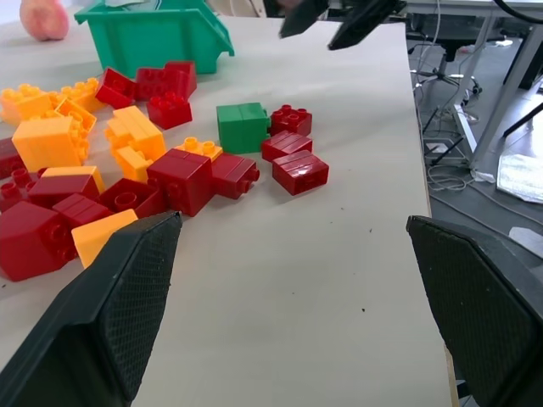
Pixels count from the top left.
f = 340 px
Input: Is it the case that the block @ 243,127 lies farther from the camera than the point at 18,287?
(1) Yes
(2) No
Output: 1
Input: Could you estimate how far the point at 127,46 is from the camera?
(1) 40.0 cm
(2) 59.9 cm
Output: 1
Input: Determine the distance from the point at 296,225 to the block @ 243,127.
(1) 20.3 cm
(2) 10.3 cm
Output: 2
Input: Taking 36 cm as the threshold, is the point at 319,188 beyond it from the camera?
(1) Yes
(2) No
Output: 2
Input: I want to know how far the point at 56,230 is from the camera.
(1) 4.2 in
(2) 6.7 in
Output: 2
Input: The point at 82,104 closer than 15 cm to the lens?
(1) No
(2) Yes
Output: 1
